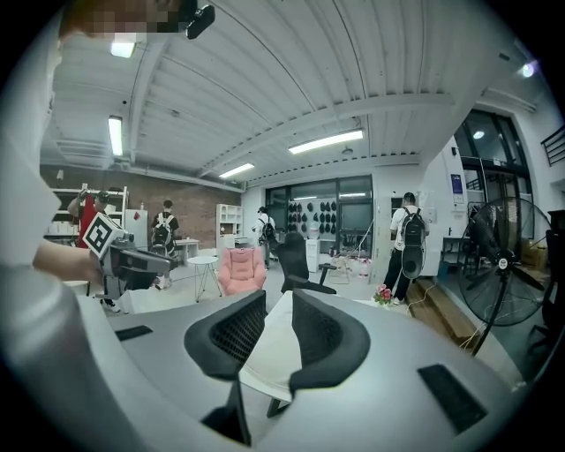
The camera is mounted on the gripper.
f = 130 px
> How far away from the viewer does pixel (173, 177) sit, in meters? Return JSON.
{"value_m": 2.96}
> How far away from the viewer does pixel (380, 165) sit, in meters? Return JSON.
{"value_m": 2.70}
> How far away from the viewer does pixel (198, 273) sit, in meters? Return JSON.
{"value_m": 2.75}
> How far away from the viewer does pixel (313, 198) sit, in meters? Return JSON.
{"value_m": 4.12}
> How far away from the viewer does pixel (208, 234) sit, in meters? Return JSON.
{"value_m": 4.13}
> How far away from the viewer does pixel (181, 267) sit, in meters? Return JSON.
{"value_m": 3.08}
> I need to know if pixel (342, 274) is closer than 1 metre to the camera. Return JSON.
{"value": false}
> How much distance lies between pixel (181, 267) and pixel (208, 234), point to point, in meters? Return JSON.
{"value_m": 1.38}
